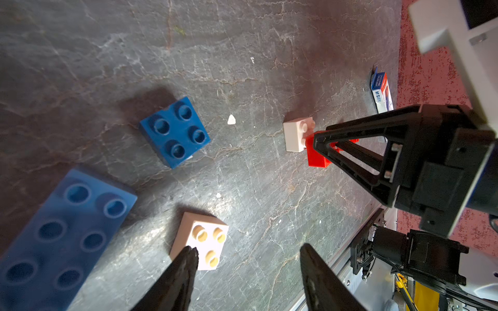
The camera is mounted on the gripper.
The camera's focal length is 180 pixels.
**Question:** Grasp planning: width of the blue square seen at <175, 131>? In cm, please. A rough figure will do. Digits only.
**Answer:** 3

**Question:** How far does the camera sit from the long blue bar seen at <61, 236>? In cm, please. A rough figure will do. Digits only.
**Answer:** 8

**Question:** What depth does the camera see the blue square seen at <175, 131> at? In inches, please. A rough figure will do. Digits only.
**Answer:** 4

